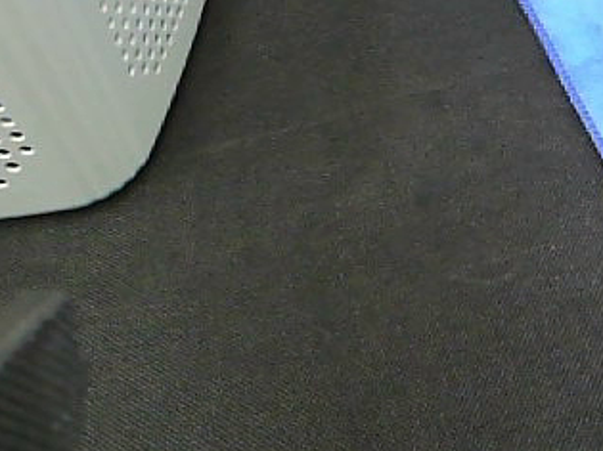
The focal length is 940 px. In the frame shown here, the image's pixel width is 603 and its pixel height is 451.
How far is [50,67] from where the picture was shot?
390 mm

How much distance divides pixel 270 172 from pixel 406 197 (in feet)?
0.230

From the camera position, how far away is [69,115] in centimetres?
41.4

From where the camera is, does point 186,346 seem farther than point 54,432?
Yes

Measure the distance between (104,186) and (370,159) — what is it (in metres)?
0.128

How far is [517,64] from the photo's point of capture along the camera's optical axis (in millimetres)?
482

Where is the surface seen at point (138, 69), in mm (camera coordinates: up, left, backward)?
(74, 77, -450)

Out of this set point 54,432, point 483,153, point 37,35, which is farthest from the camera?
point 483,153

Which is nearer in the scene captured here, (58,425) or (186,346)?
(58,425)

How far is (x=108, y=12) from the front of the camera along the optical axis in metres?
0.413

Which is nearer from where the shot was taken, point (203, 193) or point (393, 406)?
point (393, 406)

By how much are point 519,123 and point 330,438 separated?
180 mm

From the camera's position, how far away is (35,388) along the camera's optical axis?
0.110 m

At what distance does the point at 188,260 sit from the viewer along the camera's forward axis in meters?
0.450

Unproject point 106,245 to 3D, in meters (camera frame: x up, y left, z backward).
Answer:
(-0.009, 0.092, -0.463)

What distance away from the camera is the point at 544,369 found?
38.8cm

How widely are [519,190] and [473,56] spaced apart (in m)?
0.091

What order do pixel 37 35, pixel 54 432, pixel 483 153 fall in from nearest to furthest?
pixel 54 432
pixel 37 35
pixel 483 153

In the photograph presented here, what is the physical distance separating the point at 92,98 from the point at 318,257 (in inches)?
4.84

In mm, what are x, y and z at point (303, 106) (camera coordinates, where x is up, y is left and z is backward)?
(62, -1, -492)

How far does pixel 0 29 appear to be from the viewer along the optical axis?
363 mm

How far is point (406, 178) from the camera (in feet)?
1.487

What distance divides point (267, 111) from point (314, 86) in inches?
1.15
